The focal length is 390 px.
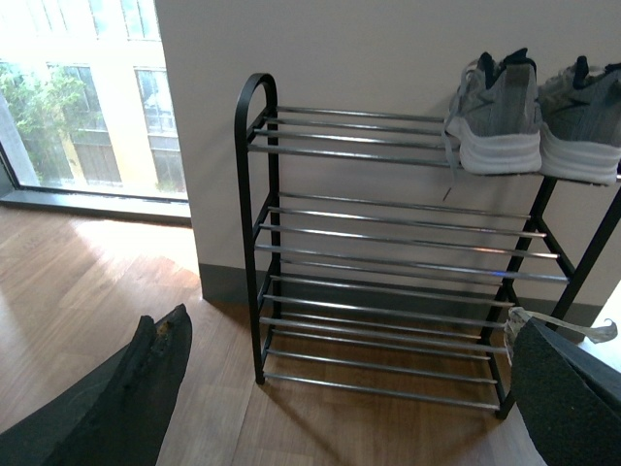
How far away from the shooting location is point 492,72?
42.1cm

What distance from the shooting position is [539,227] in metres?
0.65

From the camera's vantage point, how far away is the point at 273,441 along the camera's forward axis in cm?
69.6

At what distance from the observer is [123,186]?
1448 millimetres

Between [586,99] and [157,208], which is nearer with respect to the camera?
[586,99]

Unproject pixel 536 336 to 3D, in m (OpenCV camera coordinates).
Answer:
(0.051, 0.022, 0.087)

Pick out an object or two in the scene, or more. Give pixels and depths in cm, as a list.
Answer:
- cream building [122,106]: 127.2 cm

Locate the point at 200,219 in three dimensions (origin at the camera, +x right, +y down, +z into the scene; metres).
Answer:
(-0.243, -0.041, 0.857)

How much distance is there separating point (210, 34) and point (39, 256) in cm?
98.0

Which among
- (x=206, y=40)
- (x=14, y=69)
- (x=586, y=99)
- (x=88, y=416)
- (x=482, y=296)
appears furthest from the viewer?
(x=14, y=69)

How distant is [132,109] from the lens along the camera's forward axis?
50.07 inches

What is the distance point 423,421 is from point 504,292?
30.1 centimetres

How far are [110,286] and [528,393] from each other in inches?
45.99

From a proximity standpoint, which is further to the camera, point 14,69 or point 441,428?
point 14,69

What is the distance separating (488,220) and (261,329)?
1.688 ft

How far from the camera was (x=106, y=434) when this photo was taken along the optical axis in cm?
6.7

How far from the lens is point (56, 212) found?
1420 millimetres

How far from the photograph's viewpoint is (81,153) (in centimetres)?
139.8
